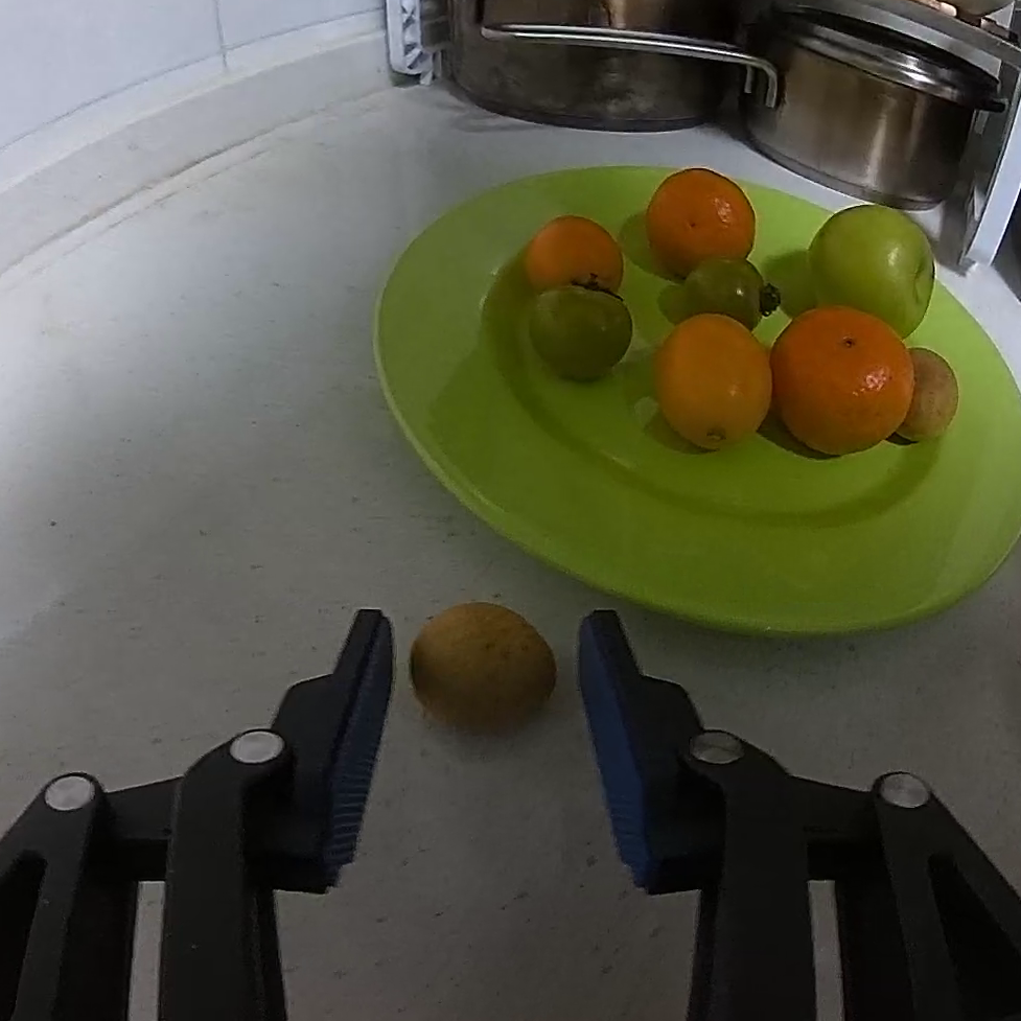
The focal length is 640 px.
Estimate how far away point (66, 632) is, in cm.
13.7
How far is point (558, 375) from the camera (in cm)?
18.9
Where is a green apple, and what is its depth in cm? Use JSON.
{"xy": [875, 270], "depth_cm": 17.4}
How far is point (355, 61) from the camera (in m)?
0.38
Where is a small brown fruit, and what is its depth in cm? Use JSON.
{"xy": [483, 667], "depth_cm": 11.4}
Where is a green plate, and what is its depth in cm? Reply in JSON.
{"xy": [702, 550], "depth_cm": 13.8}
